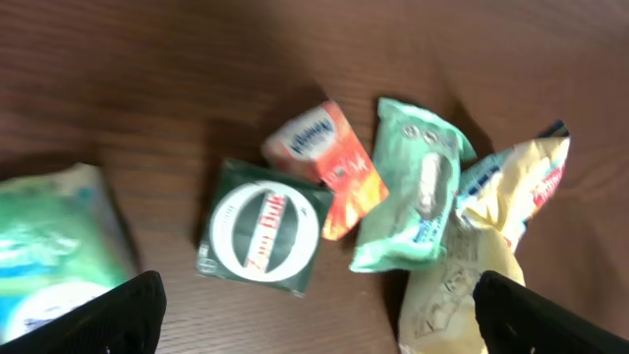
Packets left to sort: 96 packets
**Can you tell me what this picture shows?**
It shows several small, colourful packets scattered on a dark brown surface, with black gripper fingers at the bottom edge.

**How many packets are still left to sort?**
There are 96 packets left to sort.

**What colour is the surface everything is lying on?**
The surface is dark brown.

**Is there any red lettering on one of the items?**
Yes, there is red lettering on one of the items.

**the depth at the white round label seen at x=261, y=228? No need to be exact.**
166 mm

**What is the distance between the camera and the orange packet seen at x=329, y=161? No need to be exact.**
192 mm

